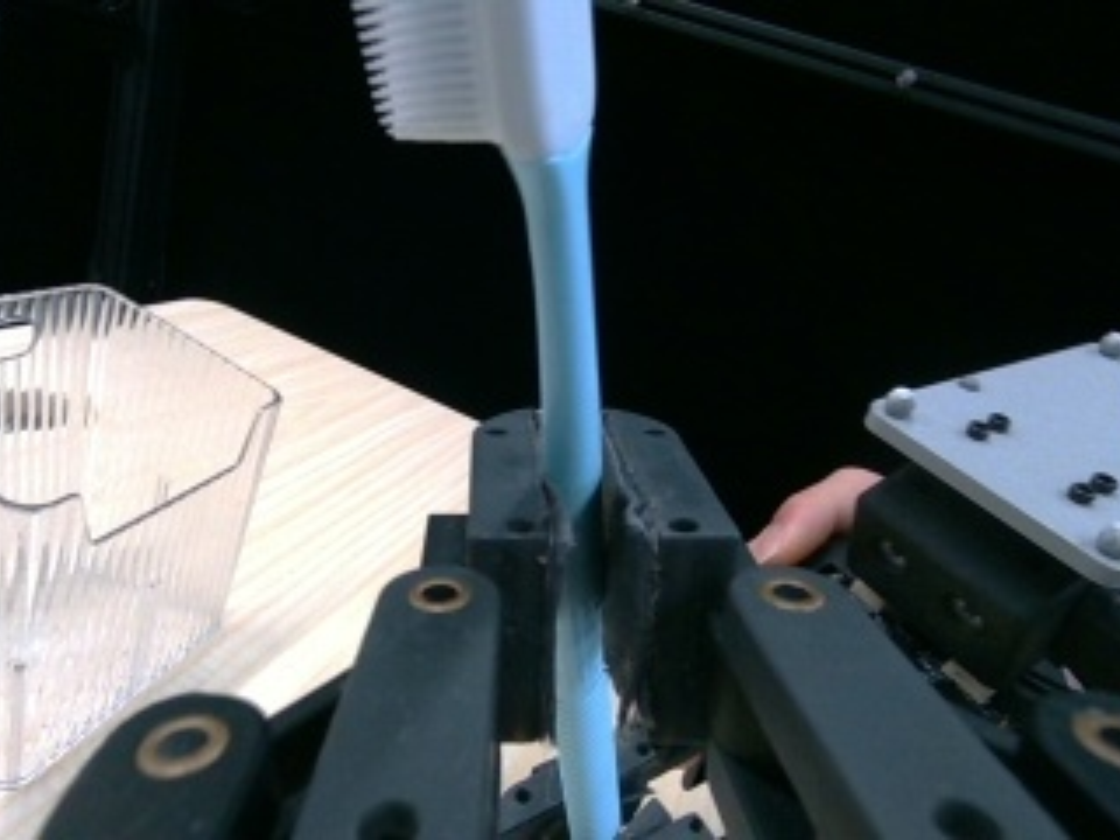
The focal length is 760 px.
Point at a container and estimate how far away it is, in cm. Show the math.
Position in the image: (26, 435)
Opposite edges: (12, 298), (80, 737)
Size in pixels = √((80 − 12)² + (737 − 298)²) = 444 px
Actual size ≈ 14.5 cm
Depth = focal length × actual size / size in pixels = 760 × 14.5 / 444 = 24.8 cm
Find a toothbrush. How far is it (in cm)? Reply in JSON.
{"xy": [477, 61], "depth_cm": 7.8}
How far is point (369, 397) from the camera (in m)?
0.549
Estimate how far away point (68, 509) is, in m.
0.190
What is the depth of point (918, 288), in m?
0.821
